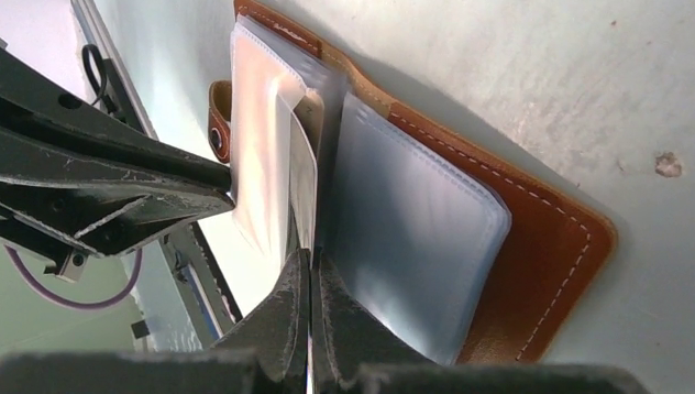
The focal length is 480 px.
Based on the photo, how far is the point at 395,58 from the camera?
12.6cm

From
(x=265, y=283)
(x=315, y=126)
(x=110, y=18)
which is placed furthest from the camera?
(x=110, y=18)

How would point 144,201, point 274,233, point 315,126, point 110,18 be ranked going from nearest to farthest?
point 315,126 → point 274,233 → point 144,201 → point 110,18

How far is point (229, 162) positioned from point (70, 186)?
6.8 cm

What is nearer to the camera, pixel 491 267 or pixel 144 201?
pixel 491 267

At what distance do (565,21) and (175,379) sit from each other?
0.087m

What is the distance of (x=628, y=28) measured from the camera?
7.9cm

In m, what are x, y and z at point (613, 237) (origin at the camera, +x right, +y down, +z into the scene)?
(0.048, 0.007, 0.088)

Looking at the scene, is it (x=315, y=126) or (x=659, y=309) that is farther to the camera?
(x=315, y=126)

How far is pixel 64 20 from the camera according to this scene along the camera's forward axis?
2.034 feet

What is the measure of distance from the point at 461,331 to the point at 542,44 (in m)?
0.067

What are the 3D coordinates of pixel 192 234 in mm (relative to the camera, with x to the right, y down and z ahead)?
(-118, 29, 352)

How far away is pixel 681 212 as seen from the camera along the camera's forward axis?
0.079 metres

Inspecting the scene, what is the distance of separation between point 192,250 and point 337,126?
0.261 meters

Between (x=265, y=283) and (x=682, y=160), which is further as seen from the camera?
(x=265, y=283)

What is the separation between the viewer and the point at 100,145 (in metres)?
0.198

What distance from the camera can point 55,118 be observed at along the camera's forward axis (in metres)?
0.192

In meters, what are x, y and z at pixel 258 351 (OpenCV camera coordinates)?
(-0.014, 0.024, 0.074)

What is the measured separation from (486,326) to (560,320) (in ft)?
0.064

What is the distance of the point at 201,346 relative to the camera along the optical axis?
412 mm

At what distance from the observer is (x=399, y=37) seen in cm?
12.3

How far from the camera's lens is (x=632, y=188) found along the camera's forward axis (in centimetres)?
8.5

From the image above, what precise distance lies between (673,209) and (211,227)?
275mm
